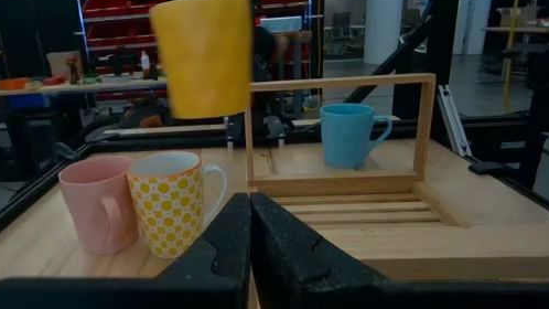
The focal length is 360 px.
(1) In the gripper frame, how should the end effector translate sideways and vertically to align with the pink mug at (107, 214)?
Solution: 136 mm left, 143 mm down
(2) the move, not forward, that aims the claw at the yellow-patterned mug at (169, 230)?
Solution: 69 mm left, 161 mm down
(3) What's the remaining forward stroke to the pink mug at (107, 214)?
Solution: around 245 mm
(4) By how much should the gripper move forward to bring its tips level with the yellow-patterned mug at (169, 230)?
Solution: around 243 mm
